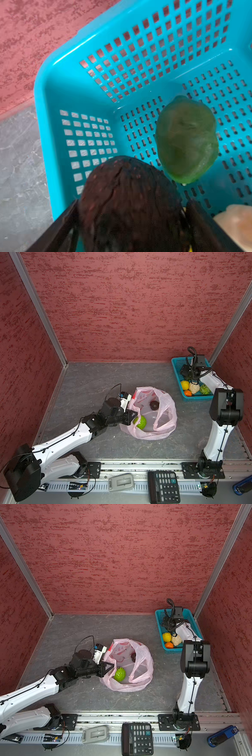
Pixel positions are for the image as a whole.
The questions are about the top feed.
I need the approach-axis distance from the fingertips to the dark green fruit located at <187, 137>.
Still 5.3 centimetres.
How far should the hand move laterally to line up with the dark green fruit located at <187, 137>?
My estimate is 5.3 centimetres to the right.
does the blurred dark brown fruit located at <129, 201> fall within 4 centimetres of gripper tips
yes
